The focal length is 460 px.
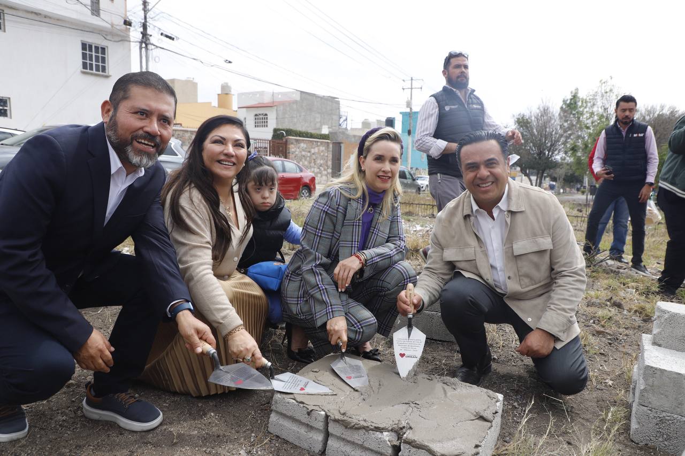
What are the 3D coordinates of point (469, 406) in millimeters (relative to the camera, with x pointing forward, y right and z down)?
(1989, 549, 773)

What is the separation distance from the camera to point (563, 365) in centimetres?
225

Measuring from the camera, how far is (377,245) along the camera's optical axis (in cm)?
272

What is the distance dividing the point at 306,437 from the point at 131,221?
1.21 m

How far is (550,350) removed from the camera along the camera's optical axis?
2.26m

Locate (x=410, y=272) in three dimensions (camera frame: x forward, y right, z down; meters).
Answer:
(2.79, 0.42, 0.27)

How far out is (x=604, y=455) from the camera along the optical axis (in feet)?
6.23

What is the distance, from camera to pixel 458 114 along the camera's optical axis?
395 centimetres

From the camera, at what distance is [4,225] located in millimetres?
1666

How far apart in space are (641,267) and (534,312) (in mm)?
3680

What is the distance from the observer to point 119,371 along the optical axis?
211cm

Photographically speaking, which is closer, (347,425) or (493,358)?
(347,425)

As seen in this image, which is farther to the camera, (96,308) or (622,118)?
(622,118)

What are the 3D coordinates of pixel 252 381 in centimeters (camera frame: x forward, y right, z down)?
(217, -42, 73)

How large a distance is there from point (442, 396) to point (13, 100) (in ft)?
67.5

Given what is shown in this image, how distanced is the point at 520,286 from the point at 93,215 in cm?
204

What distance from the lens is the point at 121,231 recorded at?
2018 millimetres

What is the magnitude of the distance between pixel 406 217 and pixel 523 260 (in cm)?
720

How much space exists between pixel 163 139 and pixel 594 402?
101 inches

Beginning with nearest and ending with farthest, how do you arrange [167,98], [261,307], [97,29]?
[167,98], [261,307], [97,29]

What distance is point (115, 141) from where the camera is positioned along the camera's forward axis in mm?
1940

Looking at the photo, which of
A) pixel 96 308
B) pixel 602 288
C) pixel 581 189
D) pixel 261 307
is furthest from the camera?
pixel 581 189

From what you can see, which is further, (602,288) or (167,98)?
(602,288)
